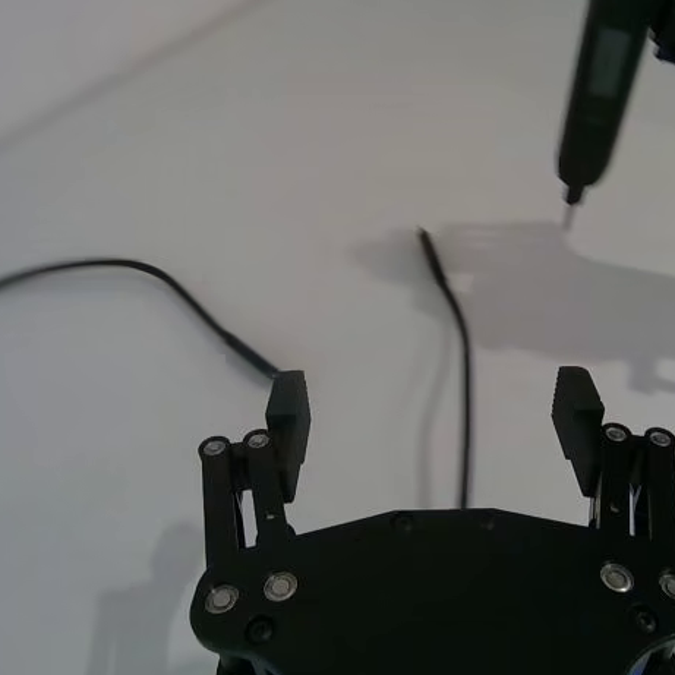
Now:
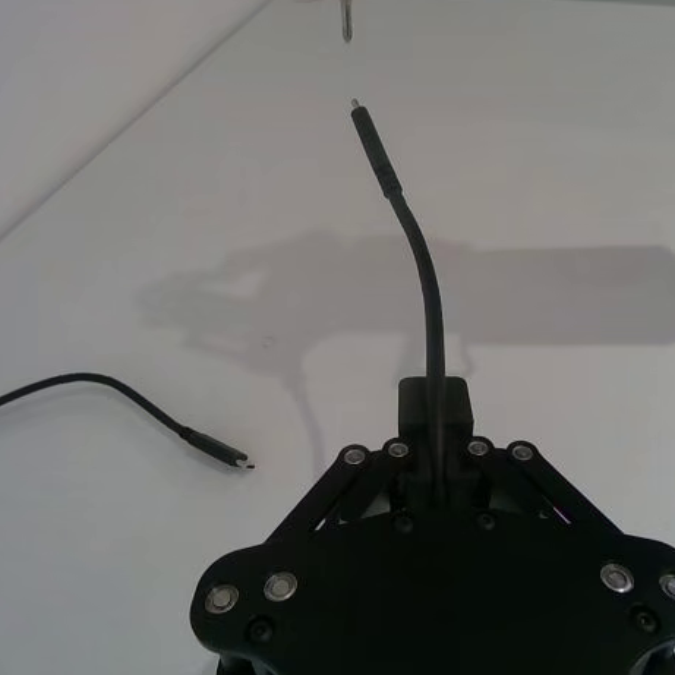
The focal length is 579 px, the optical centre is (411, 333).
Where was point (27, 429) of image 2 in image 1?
[65, 302]
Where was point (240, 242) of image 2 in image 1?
[299, 175]
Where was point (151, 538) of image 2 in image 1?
[185, 422]
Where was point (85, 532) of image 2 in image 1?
[118, 405]
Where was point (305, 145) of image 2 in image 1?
[370, 103]
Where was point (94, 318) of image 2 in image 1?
[144, 214]
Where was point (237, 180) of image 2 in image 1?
[300, 120]
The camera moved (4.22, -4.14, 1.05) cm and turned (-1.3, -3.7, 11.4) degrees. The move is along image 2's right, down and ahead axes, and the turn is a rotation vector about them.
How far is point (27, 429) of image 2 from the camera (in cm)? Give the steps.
Match in image 1: (65, 302)
Lens distortion: small
With the camera's turn undone = (65, 302) rotated by (1.3, 3.7, -11.4) degrees = (113, 353)
Disparity in x = 113 - 27 = 86 px
Pixels from centre = 113 - 411 = -298 px
Depth = (focal length × move right - pixels from centre × move ahead) / disparity = (579 × 4.22 - (-298) × 1.05) / 86 = (2443.38 - (-312.9)) / 86 = 2756.28 / 86 = 32.0 cm
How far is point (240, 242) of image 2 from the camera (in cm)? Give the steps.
Match in image 1: (299, 175)
Lens distortion: small
With the camera's turn undone = (299, 175) rotated by (1.3, 3.7, -11.4) degrees = (307, 184)
Disparity in x = 307 - 240 = 67 px
Pixels from centre = 307 - 411 = -104 px
Depth = (focal length × move right - pixels from centre × move ahead) / disparity = (579 × 4.22 - (-104) × 1.05) / 67 = (2443.38 - (-109.2)) / 67 = 2552.58 / 67 = 38.1 cm
